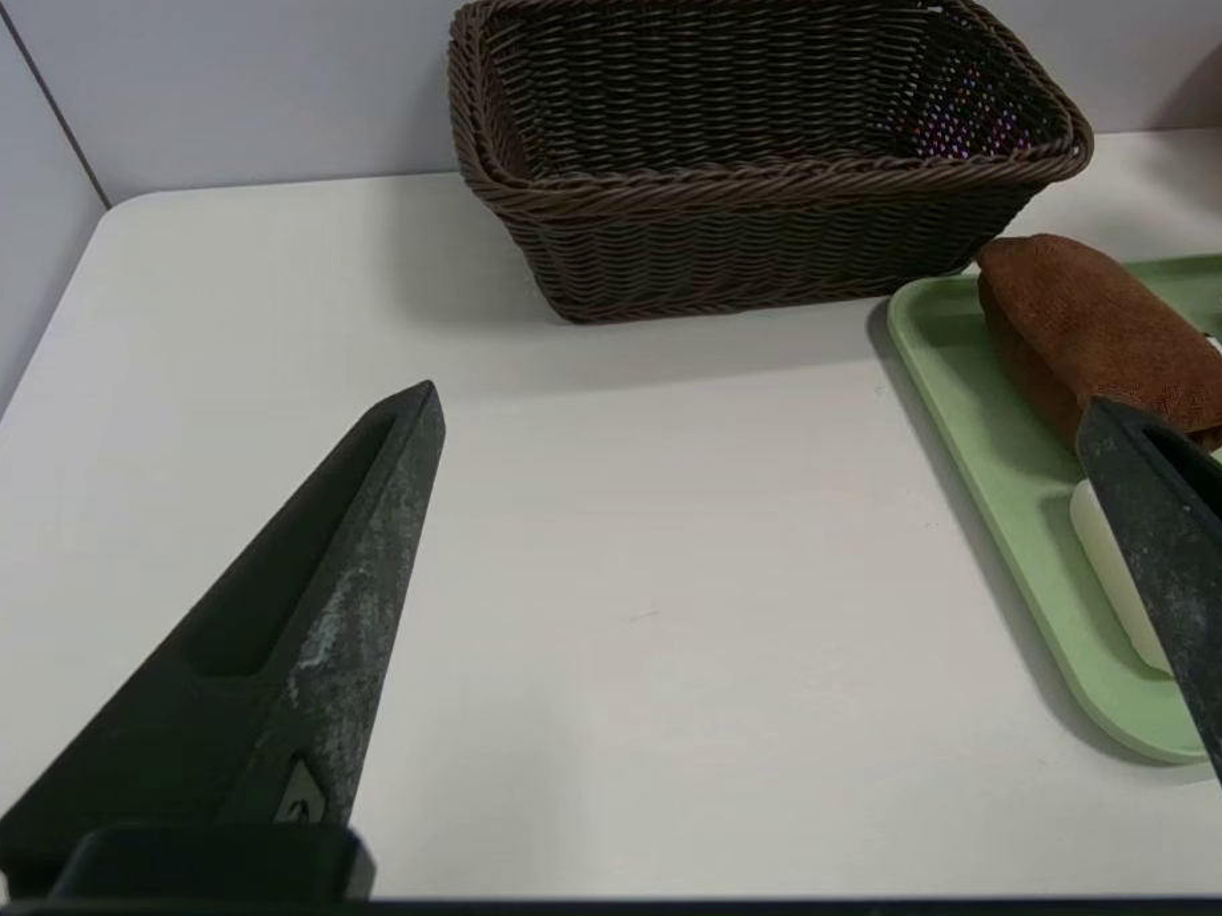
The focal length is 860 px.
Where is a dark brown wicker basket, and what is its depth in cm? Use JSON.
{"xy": [755, 145], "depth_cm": 54.8}
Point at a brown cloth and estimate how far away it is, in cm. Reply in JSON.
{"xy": [1093, 341], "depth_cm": 36.1}
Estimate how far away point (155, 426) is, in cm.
39.5
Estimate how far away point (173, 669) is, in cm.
7.2
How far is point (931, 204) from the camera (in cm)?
40.2
